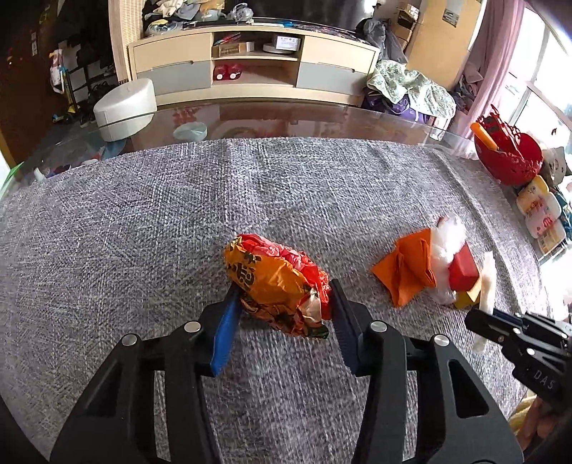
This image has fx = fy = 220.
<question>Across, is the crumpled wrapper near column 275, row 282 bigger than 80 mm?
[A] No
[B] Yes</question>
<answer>[A]</answer>
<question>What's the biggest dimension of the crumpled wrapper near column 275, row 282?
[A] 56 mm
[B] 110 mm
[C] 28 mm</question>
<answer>[A]</answer>
